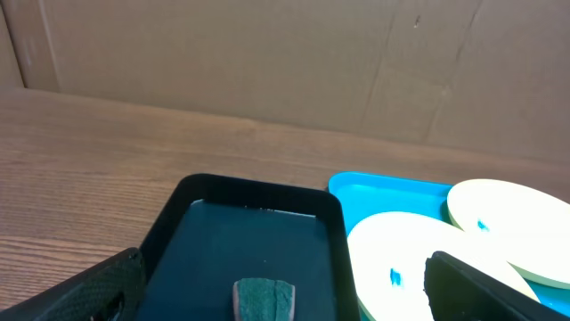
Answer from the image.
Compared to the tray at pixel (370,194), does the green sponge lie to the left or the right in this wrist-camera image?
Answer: left
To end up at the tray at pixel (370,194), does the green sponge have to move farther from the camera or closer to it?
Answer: farther
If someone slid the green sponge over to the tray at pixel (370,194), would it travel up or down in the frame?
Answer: up
